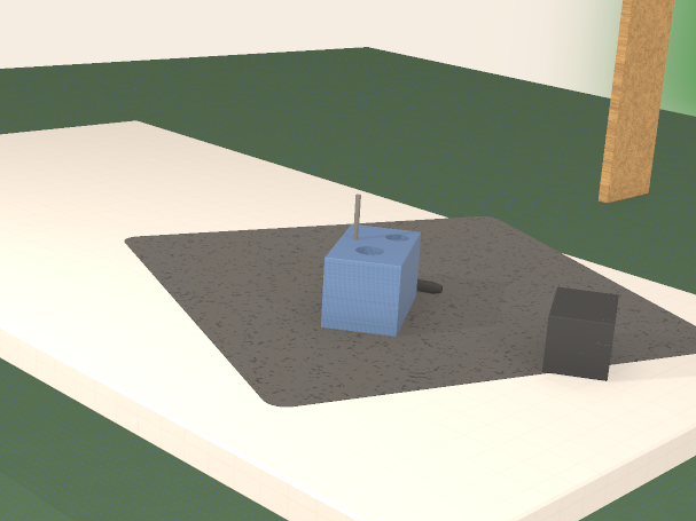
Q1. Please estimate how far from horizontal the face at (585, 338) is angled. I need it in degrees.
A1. 90

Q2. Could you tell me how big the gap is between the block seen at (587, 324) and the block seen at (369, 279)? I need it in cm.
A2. 13

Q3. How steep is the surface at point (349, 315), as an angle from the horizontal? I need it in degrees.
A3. 90

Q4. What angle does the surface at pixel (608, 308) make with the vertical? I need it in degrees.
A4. 90

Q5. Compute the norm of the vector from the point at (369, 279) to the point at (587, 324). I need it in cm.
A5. 19

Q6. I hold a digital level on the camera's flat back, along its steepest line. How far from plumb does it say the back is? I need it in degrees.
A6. 17

